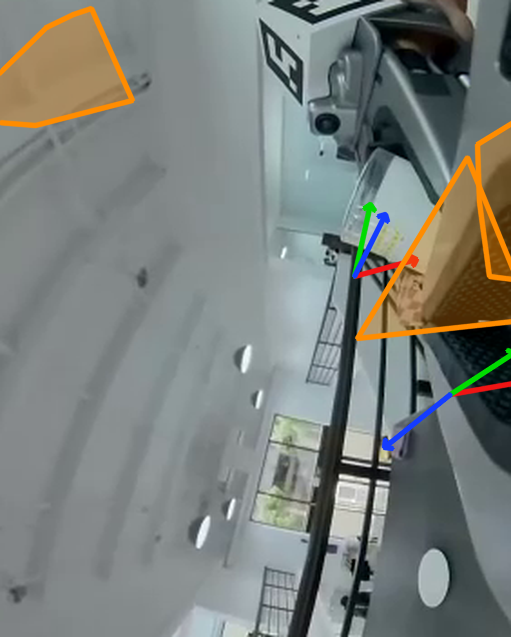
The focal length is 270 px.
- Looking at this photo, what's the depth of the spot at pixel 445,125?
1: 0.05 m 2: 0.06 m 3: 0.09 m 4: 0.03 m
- 3
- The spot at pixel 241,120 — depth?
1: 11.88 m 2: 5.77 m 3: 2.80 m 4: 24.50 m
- 3
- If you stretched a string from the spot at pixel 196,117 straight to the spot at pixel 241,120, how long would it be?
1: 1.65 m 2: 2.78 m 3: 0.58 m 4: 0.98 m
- 3
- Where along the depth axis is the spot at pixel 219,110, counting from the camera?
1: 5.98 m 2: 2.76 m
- 2
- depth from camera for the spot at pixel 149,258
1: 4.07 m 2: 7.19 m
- 1
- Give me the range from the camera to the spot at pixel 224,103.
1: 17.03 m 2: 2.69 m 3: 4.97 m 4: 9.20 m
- 2
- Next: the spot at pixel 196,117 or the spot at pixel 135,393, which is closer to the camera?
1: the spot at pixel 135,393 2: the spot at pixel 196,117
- 2
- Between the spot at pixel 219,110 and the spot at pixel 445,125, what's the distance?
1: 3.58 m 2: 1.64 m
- 1
